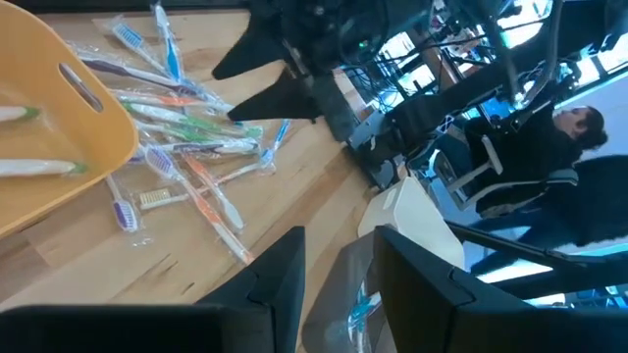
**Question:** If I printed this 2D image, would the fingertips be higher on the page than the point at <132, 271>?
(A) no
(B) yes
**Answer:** (B)

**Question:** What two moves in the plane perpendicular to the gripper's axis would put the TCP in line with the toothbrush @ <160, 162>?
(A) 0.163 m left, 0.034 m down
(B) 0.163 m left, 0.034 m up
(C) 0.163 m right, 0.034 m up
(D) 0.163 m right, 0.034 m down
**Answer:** (A)

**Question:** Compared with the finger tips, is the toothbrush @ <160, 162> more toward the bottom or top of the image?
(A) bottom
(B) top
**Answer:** (B)

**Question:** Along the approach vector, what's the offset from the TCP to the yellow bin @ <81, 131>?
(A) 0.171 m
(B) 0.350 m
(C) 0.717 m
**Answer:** (A)

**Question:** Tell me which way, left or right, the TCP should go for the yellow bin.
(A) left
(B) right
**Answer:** (A)

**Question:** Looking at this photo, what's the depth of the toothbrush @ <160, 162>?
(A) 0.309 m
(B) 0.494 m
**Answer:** (A)

